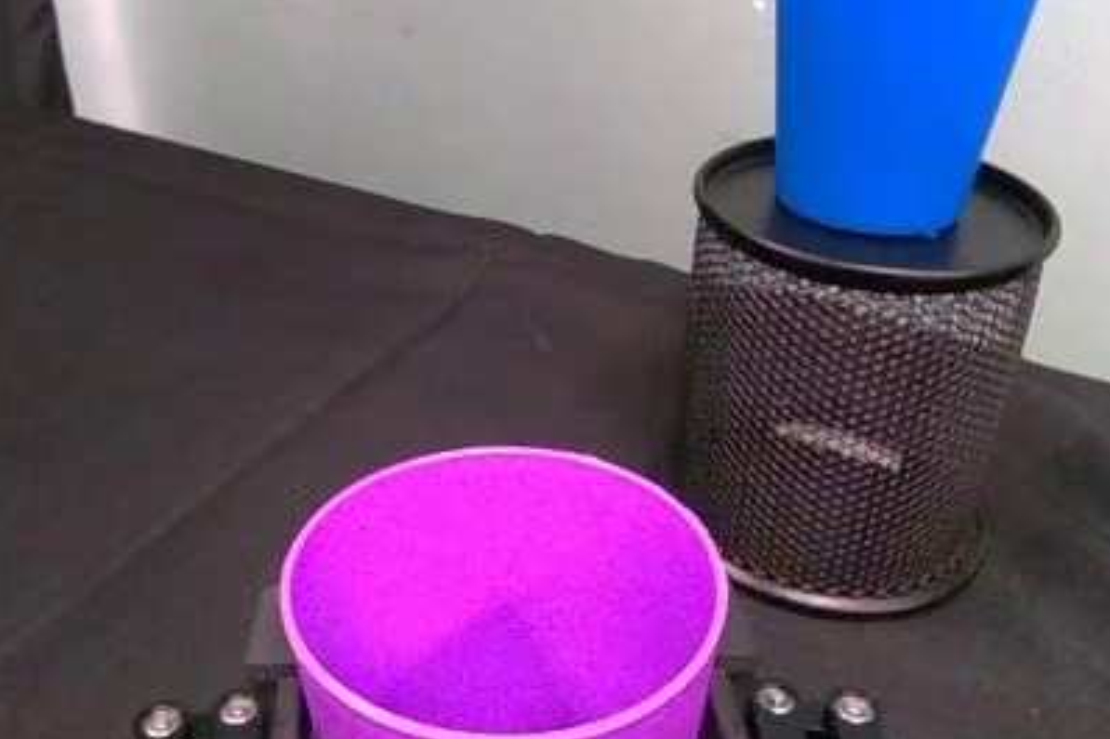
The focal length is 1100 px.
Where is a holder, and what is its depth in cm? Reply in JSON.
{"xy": [865, 389], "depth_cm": 24.8}
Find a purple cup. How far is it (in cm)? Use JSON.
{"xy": [503, 653], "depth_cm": 16.1}
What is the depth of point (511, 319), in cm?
40.9
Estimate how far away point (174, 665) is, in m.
0.266
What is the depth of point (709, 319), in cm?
27.5
